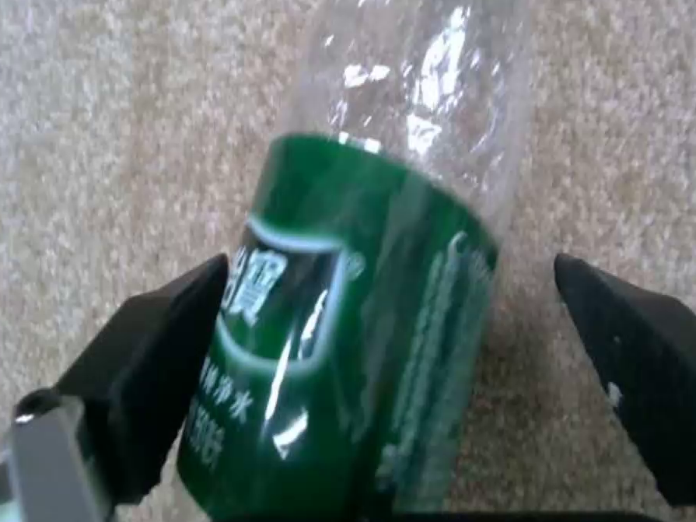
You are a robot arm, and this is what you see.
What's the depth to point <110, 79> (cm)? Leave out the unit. 15.2
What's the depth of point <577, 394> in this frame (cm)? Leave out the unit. 11.6
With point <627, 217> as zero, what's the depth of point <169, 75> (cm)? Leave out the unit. 3.0
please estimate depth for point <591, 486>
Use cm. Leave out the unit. 11.5
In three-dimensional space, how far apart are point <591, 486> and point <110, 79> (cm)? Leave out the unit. 20.6
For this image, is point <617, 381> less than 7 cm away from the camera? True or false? false
